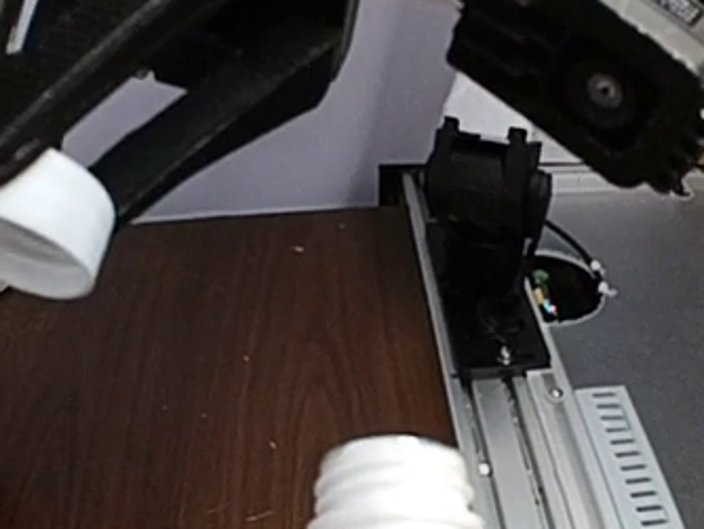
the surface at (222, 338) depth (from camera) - 54.8 centimeters.
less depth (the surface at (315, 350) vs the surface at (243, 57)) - The surface at (243, 57).
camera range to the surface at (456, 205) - 48.4 centimeters.
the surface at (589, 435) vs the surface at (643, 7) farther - The surface at (589, 435).
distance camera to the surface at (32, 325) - 57.1 centimeters.
